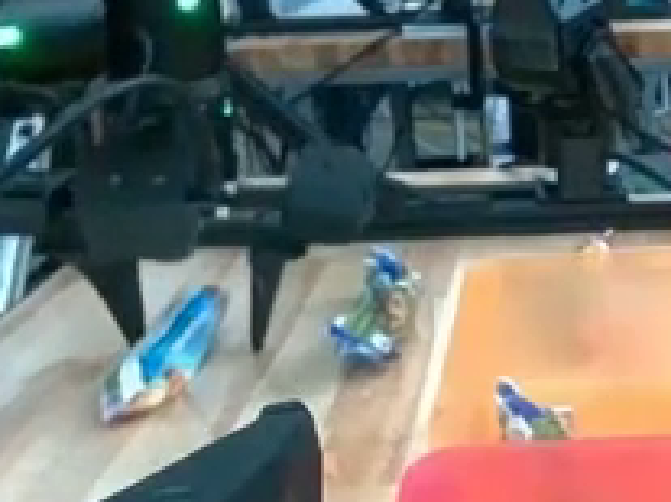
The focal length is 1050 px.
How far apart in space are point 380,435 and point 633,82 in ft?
1.18

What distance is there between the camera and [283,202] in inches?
21.91

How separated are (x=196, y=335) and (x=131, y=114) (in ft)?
0.46

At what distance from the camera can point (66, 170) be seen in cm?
56.8

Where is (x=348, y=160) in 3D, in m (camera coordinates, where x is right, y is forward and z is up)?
(0.010, 0.574, 0.048)

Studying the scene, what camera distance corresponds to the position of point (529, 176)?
2.645 feet

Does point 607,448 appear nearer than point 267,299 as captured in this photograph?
Yes

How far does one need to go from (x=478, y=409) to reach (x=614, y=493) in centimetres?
17.0

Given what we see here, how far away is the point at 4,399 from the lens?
585mm

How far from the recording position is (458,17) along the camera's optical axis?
1.77 meters

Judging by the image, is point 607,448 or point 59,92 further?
point 59,92

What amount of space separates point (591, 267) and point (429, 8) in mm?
1456

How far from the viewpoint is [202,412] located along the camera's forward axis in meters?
0.54

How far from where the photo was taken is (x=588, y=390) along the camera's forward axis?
1.669 feet

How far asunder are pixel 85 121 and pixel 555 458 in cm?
29.0

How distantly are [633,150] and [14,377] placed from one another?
0.43 m

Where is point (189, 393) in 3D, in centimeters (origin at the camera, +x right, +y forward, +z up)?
(-6.9, 56.3, -7.2)

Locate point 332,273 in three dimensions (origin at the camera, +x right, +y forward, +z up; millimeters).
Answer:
(1, 705, -15)

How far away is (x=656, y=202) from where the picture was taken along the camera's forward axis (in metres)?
0.72

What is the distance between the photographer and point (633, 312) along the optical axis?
1.646 ft
